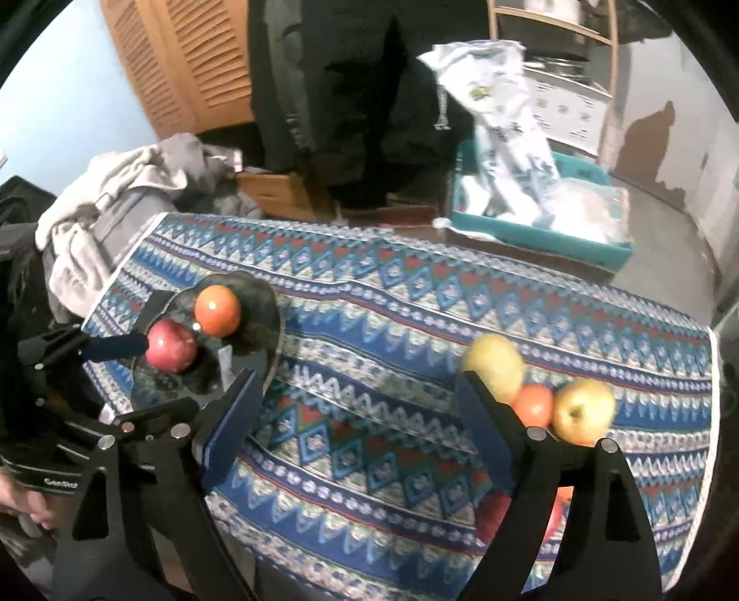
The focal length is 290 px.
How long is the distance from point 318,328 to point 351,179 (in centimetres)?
38.0

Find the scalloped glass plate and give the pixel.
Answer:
(270, 342)

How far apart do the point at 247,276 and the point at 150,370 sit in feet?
0.654

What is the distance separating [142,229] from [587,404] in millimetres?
833

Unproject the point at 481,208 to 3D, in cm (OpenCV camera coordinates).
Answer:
(22.1, -16.2, 45.7)

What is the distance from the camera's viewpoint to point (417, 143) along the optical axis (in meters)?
0.507

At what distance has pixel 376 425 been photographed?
251 mm

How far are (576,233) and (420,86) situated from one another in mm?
377

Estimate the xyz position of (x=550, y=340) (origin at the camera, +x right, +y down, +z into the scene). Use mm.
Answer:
(217, 46, 265)

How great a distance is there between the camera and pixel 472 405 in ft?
0.297

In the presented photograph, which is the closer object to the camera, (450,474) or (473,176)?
(450,474)

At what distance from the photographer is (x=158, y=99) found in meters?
0.674

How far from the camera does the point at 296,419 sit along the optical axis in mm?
249

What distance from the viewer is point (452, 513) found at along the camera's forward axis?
19.5cm

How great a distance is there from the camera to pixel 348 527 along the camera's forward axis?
0.195 m

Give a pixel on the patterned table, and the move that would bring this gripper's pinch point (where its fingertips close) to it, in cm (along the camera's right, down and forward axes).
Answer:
(416, 315), offset (6.4, -1.9, 18.0)

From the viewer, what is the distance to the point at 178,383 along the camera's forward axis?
31.3 centimetres

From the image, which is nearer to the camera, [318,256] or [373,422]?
[373,422]

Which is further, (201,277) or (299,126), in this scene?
(299,126)
